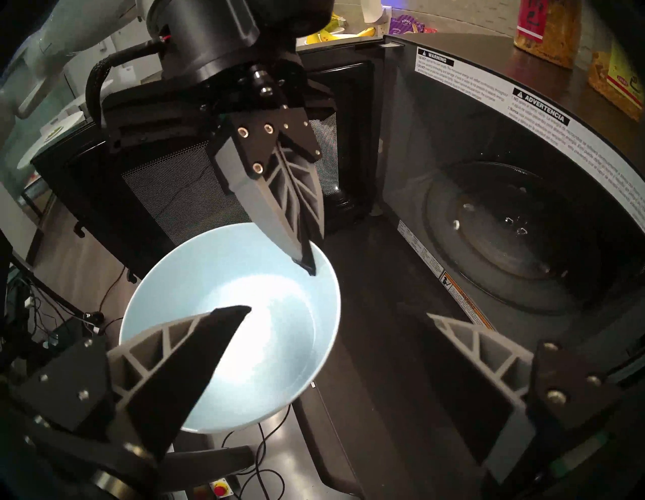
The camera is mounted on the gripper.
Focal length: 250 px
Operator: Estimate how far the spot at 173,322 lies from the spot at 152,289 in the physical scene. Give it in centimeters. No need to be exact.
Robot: 7 cm
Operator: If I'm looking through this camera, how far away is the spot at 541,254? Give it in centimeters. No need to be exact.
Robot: 34 cm
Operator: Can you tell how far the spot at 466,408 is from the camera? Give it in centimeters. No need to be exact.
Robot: 6 cm
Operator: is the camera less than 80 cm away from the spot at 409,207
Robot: Yes
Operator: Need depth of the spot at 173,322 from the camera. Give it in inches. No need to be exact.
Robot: 3 in
